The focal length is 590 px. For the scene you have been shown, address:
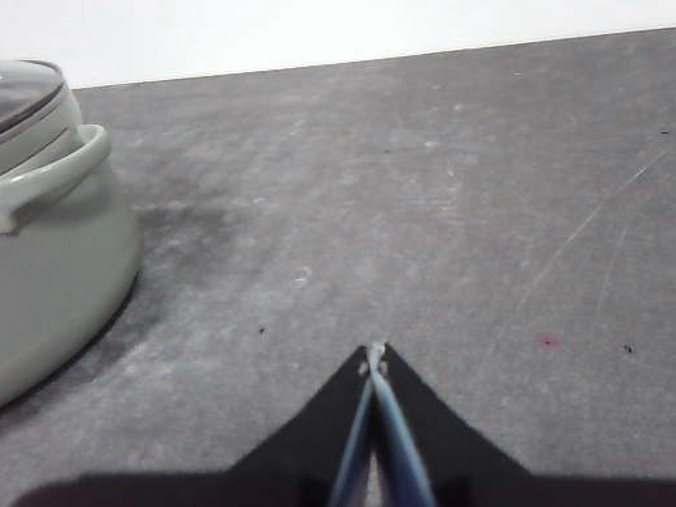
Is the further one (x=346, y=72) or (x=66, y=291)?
(x=346, y=72)

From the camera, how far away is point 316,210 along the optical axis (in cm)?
45.5

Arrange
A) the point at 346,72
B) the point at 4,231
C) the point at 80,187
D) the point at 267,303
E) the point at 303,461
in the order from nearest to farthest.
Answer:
the point at 303,461 < the point at 4,231 < the point at 80,187 < the point at 267,303 < the point at 346,72

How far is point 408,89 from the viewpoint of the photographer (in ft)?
2.113

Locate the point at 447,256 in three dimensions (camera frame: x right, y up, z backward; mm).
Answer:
(69, -2, -371)

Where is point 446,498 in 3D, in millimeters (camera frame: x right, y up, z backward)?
(12, -28, -67)

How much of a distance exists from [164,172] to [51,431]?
1.025 feet

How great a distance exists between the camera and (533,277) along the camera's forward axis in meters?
0.336

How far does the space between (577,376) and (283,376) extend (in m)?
0.146

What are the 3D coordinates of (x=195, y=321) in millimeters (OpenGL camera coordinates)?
(-86, -41, -366)

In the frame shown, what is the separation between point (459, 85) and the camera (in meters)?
0.622

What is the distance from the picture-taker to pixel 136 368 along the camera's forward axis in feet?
1.115

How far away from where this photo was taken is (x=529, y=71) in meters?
0.617

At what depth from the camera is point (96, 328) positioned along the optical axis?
351 mm

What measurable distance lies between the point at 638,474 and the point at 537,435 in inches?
1.60

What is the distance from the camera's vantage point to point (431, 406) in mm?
98

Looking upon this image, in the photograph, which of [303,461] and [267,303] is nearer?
[303,461]

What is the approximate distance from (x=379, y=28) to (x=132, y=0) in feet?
1.091

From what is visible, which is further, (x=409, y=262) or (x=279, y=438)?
(x=409, y=262)

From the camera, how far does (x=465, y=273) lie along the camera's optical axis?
35.2 cm

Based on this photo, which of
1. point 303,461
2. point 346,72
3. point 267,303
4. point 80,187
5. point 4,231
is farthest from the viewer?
point 346,72

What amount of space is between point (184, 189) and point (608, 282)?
0.362 m

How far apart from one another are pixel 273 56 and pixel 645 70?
463 millimetres
